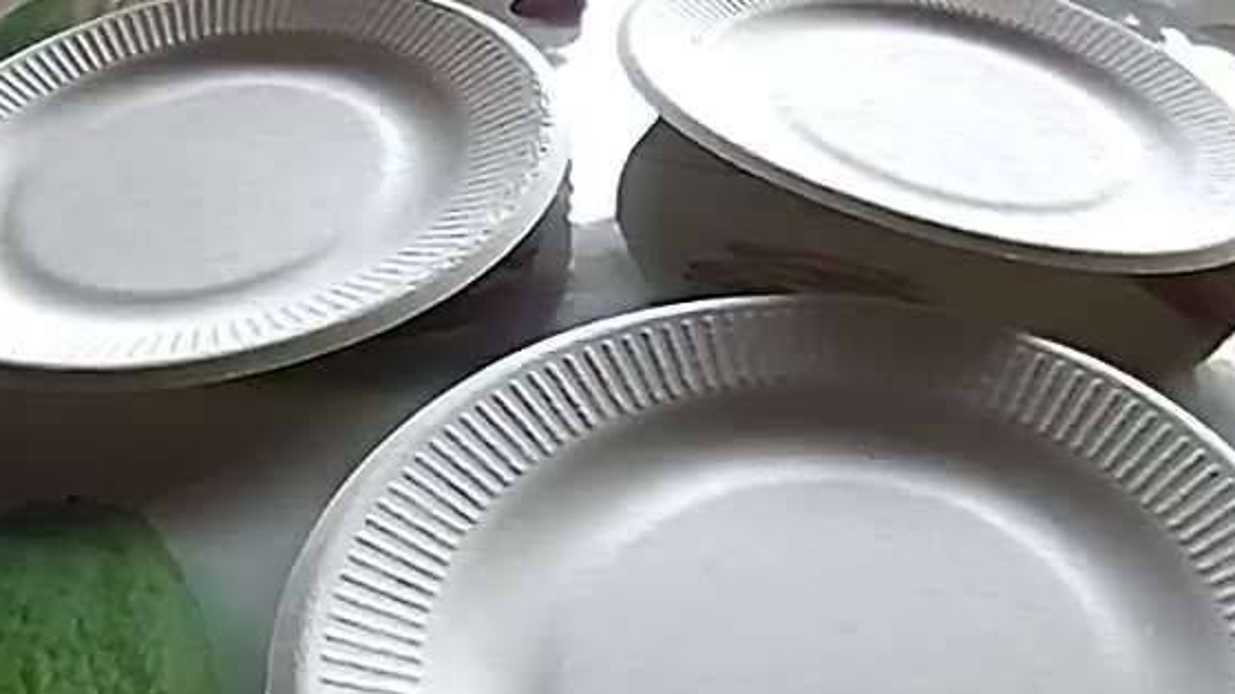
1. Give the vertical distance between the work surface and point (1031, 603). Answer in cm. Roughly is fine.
0cm
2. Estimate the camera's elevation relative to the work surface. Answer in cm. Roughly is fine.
17cm
